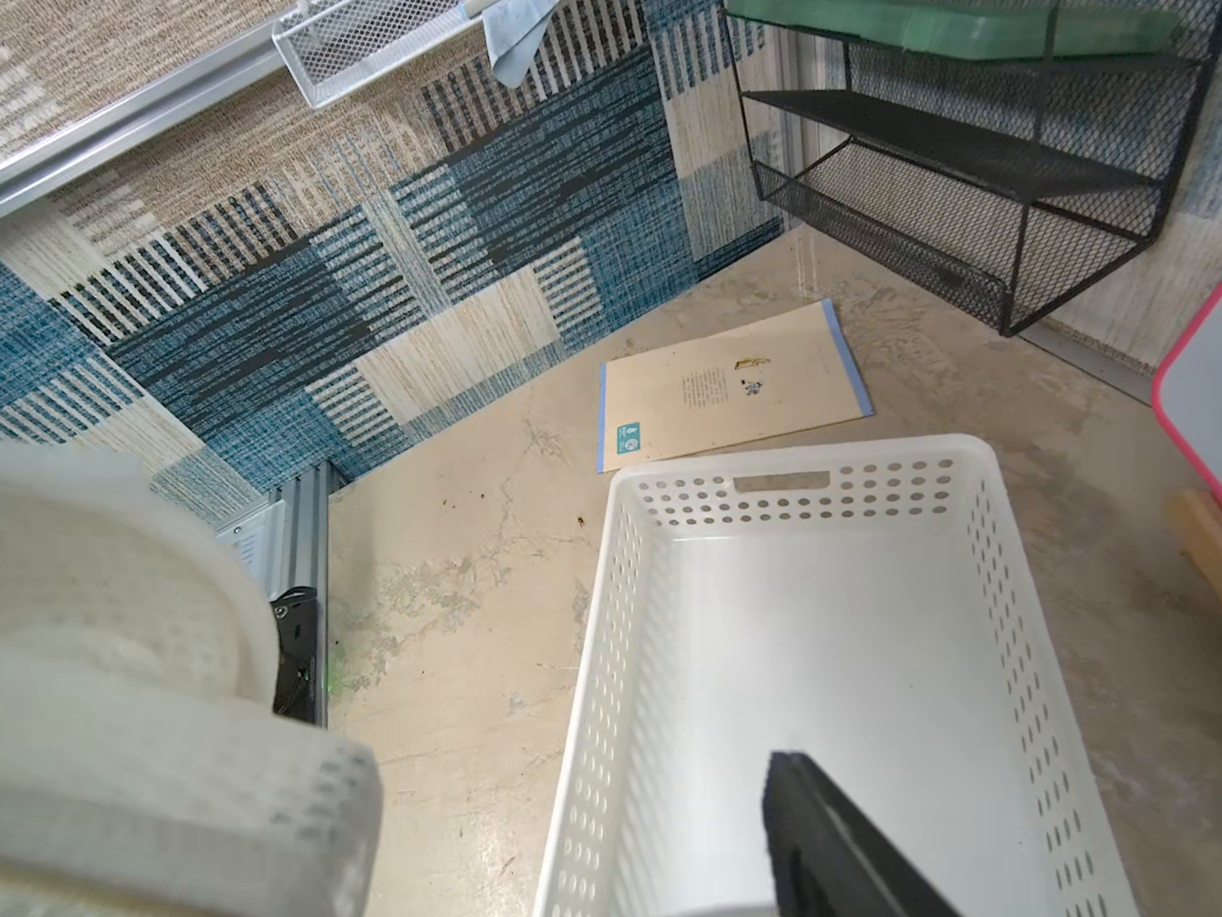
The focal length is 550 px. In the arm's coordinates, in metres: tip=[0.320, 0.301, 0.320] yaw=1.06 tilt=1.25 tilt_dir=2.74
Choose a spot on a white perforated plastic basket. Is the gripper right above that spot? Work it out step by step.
White perforated plastic basket: at (820, 616)
Where the gripper would land: below the picture
Error right in the picture ≈ 0.093 m
Error up in the picture ≈ 0.186 m
Picture right, in the arm's axes = (cos(yaw), sin(yaw)) = (cos(1.06), sin(1.06)) = (0.489, 0.872)
Picture up, in the arm's axes = (-sin(yaw), cos(yaw)) = (-0.872, 0.489)
Move = error right × picture right + error up × picture up = 0.093 × (0.489, 0.872) + 0.186 × (-0.872, 0.489) = (-0.117, 0.172) m
Target = tip + move = (0.320, 0.301) + (-0.117, 0.172) = (0.203, 0.473) m
Length of the move = √((-0.117)² + 0.172²) = 0.208 m
Lined up (within 0.02 m)? 0.208 ≥ 0.02, so no
